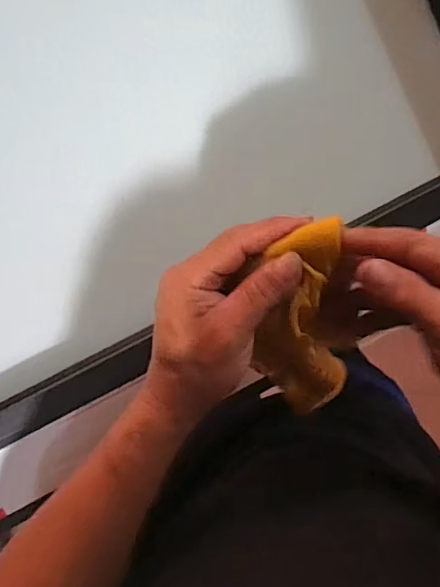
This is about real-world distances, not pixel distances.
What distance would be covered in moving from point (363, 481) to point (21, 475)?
0.278 m

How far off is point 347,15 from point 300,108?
8.8 cm

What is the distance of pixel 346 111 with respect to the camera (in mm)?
489

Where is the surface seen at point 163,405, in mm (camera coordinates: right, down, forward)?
(-32, 69, 326)

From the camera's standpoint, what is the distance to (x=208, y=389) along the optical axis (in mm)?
325

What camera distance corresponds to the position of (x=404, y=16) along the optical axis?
17.98 inches

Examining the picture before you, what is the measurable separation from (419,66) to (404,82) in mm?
21

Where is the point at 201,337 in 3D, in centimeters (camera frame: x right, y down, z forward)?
(-0.8, 2.6, 31.0)

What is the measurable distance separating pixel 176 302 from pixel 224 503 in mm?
209

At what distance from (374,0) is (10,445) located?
488mm

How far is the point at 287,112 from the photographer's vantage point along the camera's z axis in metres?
0.496

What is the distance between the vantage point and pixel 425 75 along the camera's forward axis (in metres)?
0.461

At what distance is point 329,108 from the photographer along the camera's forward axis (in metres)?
0.491

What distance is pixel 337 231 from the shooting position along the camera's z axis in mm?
299

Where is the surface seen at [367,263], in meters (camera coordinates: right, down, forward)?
(0.085, -0.017, 0.287)

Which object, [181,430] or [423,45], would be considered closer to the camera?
[181,430]

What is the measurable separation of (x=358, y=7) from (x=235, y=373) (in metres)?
0.350

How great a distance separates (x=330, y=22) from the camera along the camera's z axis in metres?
0.463

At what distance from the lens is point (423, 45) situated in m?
0.459

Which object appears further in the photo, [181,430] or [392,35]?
[392,35]

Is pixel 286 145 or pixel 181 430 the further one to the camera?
pixel 286 145
